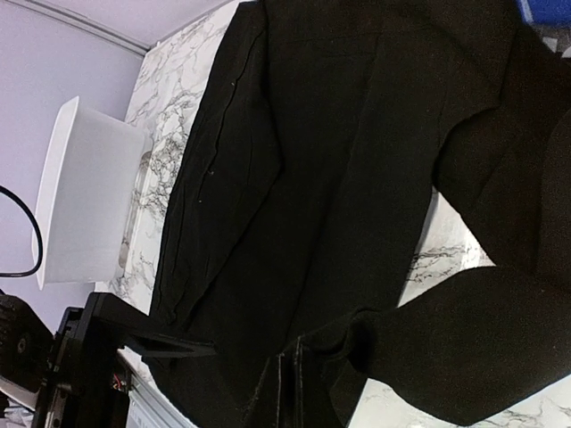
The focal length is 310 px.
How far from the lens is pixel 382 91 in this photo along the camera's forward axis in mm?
256

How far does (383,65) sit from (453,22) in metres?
0.085

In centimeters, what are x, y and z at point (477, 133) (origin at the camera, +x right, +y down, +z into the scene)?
(15.0, -5.9, 19.3)

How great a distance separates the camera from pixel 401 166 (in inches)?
9.24

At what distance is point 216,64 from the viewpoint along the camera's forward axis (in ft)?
1.400

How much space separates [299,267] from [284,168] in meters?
0.103

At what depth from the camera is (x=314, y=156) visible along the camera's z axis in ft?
0.974

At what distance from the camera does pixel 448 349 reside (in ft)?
0.546

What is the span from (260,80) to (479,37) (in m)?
0.250

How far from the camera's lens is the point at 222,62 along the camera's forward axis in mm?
414

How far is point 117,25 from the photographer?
2.001 feet

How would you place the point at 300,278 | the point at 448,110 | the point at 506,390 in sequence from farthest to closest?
1. the point at 300,278
2. the point at 448,110
3. the point at 506,390

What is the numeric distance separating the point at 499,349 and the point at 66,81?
0.912 metres

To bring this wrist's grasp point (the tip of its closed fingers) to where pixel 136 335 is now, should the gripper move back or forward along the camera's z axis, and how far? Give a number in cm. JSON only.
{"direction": "forward", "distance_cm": 9.7}

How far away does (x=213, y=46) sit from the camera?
18.51 inches

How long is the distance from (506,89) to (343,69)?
16.4cm

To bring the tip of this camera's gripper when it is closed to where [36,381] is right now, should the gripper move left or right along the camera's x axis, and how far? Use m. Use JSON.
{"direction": "left", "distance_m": 0.150}

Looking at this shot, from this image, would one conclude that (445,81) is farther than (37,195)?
No

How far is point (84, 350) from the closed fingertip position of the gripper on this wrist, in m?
0.135

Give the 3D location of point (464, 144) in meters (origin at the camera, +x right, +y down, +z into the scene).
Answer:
(0.140, -0.051, 0.199)

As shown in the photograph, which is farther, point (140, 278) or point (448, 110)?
point (140, 278)

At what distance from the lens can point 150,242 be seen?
0.490m

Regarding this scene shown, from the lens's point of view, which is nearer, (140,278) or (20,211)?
(140,278)

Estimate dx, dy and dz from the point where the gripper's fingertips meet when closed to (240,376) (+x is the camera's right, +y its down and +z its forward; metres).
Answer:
(-0.043, 0.132, 0.214)

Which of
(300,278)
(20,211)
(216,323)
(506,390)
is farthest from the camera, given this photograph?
(20,211)

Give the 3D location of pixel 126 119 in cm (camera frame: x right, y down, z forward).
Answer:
(-37.9, -23.1, 67.9)

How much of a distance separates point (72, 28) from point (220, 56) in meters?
0.530
